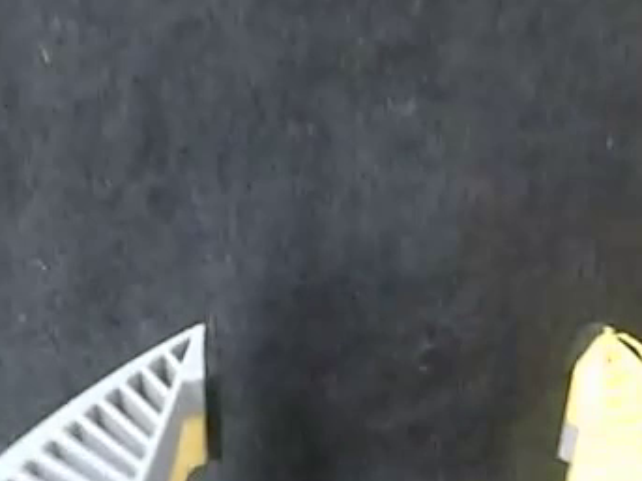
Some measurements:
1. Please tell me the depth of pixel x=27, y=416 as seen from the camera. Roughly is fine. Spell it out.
one hundred fifty-four millimetres
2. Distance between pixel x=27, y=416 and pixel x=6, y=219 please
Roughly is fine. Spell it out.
thirty-six millimetres
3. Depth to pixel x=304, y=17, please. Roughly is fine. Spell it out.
one hundred fifty-one millimetres
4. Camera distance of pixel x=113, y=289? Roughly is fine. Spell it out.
one hundred fifty-three millimetres
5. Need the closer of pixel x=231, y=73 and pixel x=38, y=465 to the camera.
pixel x=38, y=465
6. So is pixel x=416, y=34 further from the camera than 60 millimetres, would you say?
yep
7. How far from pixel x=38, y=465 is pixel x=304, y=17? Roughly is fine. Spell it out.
ninety millimetres
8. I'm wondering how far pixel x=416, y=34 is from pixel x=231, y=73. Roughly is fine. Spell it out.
thirty-three millimetres
